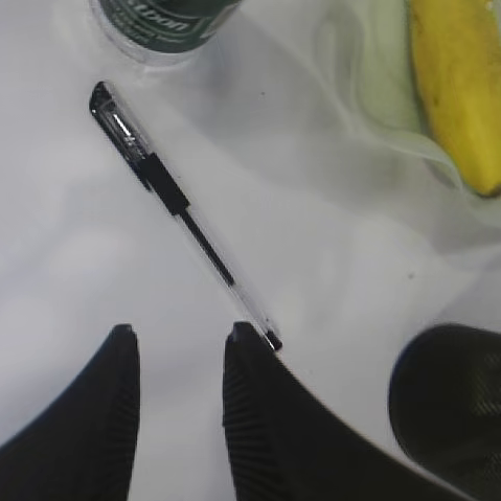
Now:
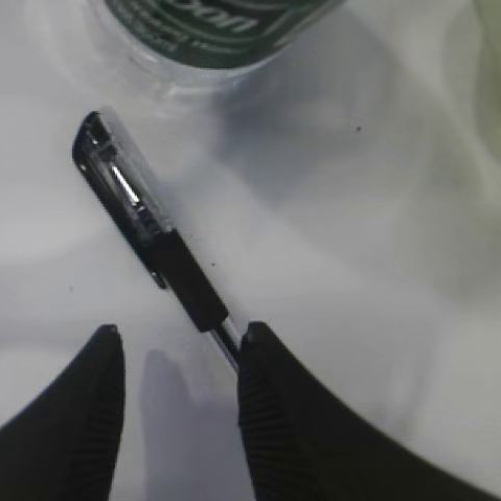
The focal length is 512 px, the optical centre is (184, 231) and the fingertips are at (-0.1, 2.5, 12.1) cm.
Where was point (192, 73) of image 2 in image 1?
[157, 56]
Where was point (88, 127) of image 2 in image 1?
[98, 90]
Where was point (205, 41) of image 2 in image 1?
[163, 35]
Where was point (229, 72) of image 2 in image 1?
[178, 55]
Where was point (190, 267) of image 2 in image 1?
[164, 174]
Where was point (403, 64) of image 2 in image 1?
[287, 52]
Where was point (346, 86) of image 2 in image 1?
[253, 67]
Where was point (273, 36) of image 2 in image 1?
[198, 32]
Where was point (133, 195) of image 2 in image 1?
[127, 131]
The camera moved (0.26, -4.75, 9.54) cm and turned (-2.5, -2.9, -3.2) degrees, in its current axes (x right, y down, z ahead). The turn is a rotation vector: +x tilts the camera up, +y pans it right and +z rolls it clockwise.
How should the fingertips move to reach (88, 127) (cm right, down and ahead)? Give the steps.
Same point in image 1: (98, 90)
Lens distortion: small
Corrected for the turn = (98, 90) rotated by (2.5, 2.9, 3.2) degrees = (132, 63)
Shift in y = 63 - 127 = -64 px
Pixels from centre = 63 - 231 = -168 px
Depth = (focal length · move down - pixels from centre · move ahead) / shift = (512 · (-4.75) - (-168) · 9.54) / (-64) = (-2432 - (-1602.72)) / (-64) = -829.28 / (-64) = 13.0 cm
Right of the camera = (x - centre x) · depth / focal length = (88 - 184) · 13.0 / 512 = -2.4 cm
Down from the camera = (y - centre y) · depth / focal length = (127 - 231) · 13.0 / 512 = -2.6 cm
From the fingertips = (right, down, depth) - fingertips = (-2.4, -2.6, 13.0) - (-0.1, 2.5, 12.1) = (-2.3, -5.1, 0.9) cm
Between the fingers? no
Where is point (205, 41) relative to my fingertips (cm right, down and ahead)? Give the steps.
Same point in image 1: (163, 35)
Lens distortion: small, but there's too little parallax to triangulate reliably
Estimated depth ≈ 10.6 cm
Right of the camera = (x - centre x) · depth / focal length = (205 - 184) · 10.6 / 512 = 0.4 cm
Down from the camera = (y - centre y) · depth / focal length = (41 - 231) · 10.6 / 512 = -3.9 cm
From the fingertips = (right, down, depth) - fingertips = (0.4, -3.9, 10.6) - (-0.1, 2.5, 12.1) = (0.5, -6.4, -1.5) cm
Between the fingers? no
